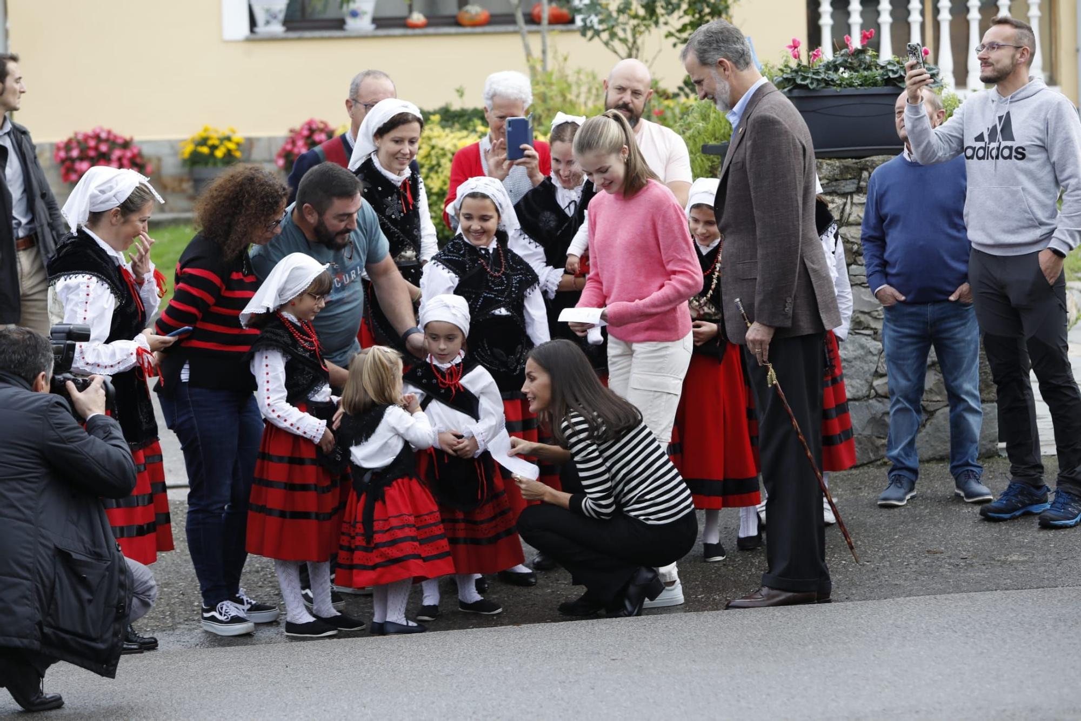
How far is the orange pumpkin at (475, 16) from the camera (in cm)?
2803.1
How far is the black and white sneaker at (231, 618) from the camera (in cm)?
1060.2
